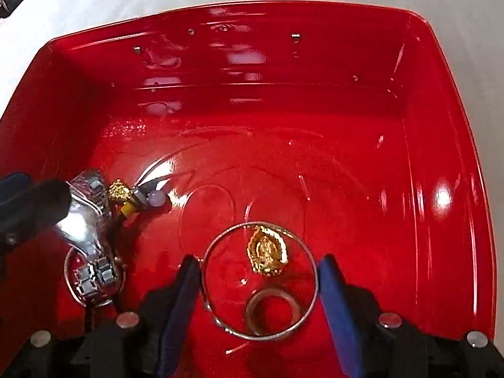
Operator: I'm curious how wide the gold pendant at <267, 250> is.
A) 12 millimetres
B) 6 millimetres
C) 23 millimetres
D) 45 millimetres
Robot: C)
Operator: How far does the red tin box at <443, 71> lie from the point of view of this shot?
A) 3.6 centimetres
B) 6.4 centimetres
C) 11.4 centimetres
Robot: C)
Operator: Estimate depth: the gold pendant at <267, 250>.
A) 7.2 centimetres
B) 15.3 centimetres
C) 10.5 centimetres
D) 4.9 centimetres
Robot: B)
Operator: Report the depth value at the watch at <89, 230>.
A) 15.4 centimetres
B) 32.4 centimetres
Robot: A)
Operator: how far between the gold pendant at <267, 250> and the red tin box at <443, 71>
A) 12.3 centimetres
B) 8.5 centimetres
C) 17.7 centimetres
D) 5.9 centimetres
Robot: A)
